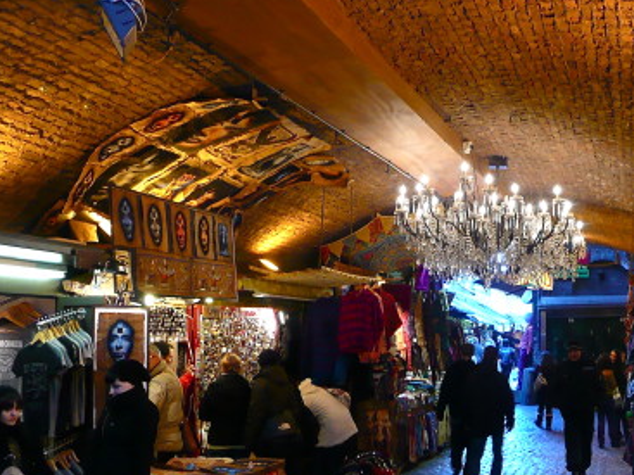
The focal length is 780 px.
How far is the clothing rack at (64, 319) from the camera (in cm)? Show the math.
Edge pixels: (35, 324), (87, 314)
Actual size ≈ 38.1 cm
Size in pixels = √((87 - 35)² + (324 - 314)²) = 53 px
Distance from the camera = focal length · actual size / size in pixels = 780 · 38.1 / 53 = 560.7 cm
